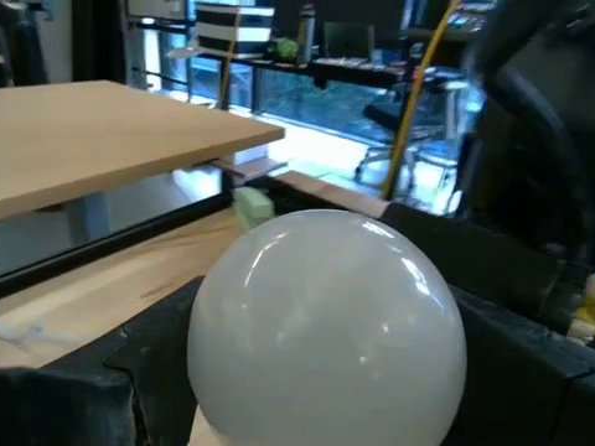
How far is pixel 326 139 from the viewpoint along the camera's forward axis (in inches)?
148.45

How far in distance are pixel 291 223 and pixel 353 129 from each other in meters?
3.630

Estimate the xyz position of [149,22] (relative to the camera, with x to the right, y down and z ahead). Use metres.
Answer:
(-1.576, -2.124, 4.158)

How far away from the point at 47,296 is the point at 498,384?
46.1cm

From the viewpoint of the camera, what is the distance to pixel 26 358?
13.35 inches

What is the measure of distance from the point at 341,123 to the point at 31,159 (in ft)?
10.732

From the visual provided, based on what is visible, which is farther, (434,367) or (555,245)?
(555,245)

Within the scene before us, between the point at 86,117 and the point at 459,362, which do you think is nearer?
the point at 459,362

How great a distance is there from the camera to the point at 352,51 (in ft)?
7.253

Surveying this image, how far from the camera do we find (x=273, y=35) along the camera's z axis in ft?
7.805

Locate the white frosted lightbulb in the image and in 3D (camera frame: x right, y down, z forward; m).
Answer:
[325,328], at (0.005, 0.020, 0.076)

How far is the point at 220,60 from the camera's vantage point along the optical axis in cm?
232.5

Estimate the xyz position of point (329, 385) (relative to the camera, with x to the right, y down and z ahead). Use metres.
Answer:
(0.006, 0.030, 0.074)

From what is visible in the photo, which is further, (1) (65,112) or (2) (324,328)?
(1) (65,112)

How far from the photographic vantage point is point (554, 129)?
154mm

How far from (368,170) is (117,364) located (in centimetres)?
309.1

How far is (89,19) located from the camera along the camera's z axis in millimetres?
3607

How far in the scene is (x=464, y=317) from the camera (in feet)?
0.281
